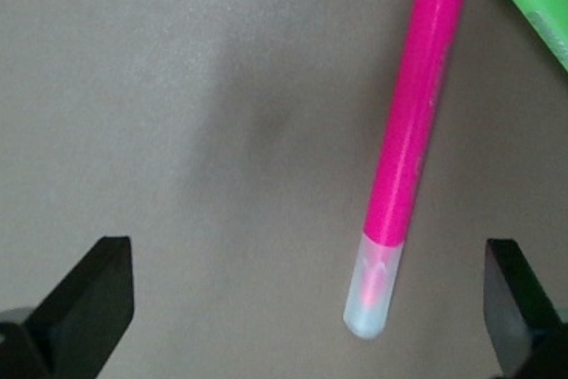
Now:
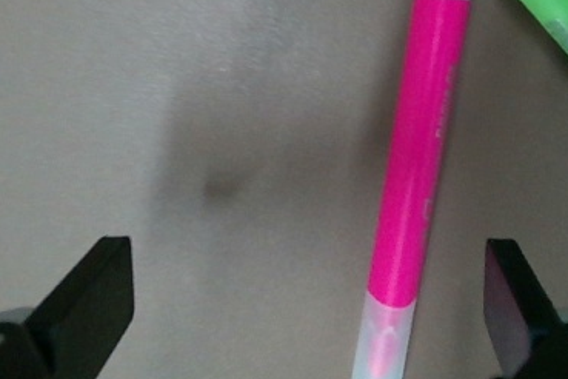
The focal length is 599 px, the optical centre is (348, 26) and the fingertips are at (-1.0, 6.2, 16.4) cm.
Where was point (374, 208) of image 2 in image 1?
[372, 162]
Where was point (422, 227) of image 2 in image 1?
[413, 180]
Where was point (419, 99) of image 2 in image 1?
[417, 74]
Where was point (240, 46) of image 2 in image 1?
[264, 20]
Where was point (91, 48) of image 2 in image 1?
[133, 14]
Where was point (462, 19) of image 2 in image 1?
[457, 6]
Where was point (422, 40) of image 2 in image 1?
[423, 24]
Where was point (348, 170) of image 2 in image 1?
[352, 131]
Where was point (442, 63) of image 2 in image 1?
[438, 44]
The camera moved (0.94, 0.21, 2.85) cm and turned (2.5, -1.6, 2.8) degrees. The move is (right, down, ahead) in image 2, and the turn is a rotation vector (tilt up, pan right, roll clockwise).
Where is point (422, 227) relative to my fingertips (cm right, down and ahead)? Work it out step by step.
Match in image 1: (413, 180)
Lens distortion: small
Corrected for the turn = (413, 180) rotated by (-2.5, 1.6, -2.8) degrees = (439, 205)
Parallax in y = 205 − 227 = -22 px
Pixels from centre = 205 − 26 = 179 px
Depth = (focal length × move down − pixels from centre × move ahead) ÷ parallax = (599 × 0.21 − 179 × 2.85) ÷ (-22) = (125.79 − 510.15) ÷ (-22) = -384.36 ÷ (-22) = 17.5 cm
Right of the camera = (x − centre x) × depth ÷ focal length = (422 − 348) × 17.5 ÷ 599 = 2.2 cm
Down from the camera = (y − centre y) × depth ÷ focal length = (227 − 26) × 17.5 ÷ 599 = 5.9 cm
Offset = (right, down, depth) − fingertips = (2.2, 5.9, 17.5) − (-1.0, 6.2, 16.4) = (3.2, -0.3, 1.1) cm
Between the fingers? maybe
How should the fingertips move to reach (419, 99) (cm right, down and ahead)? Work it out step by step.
Match in image 1: (417, 74)
Lens distortion: small
Corrected for the turn = (417, 74) rotated by (-2.5, 1.6, -2.8) degrees = (437, 97)
Parallax in x = 437 − 419 = 18 px
Pixels from centre = 437 − 348 = 89 px
Depth = (focal length × move right − pixels from centre × move ahead) ÷ parallax = (599 × 0.94 − 89 × 2.85) ÷ 18 = (563.06 − 253.65) ÷ 18 = 309.41 ÷ 18 = 17.2 cm
Right of the camera = (x − centre x) × depth ÷ focal length = (419 − 348) × 17.2 ÷ 599 = 2.0 cm
Down from the camera = (y − centre y) × depth ÷ focal length = (99 − 26) × 17.2 ÷ 599 = 2.1 cm
Offset = (right, down, depth) − fingertips = (2.0, 2.1, 17.2) − (-1.0, 6.2, 16.4) = (3.0, -4.1, 0.8) cm
Between the fingers? no
